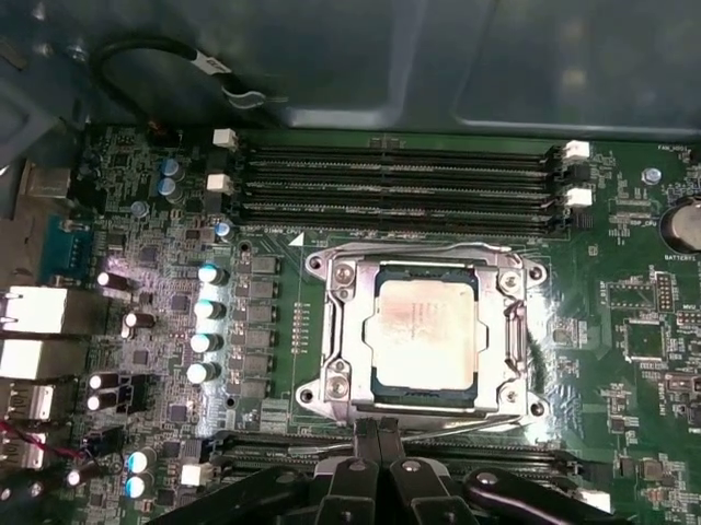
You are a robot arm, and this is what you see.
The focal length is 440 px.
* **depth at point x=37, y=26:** 13.6 cm
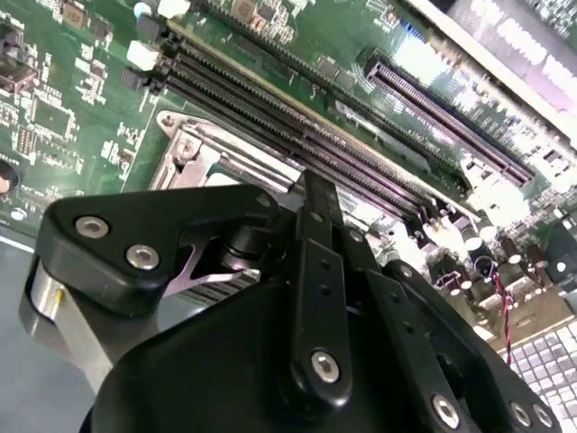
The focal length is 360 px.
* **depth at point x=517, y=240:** 19.2 cm
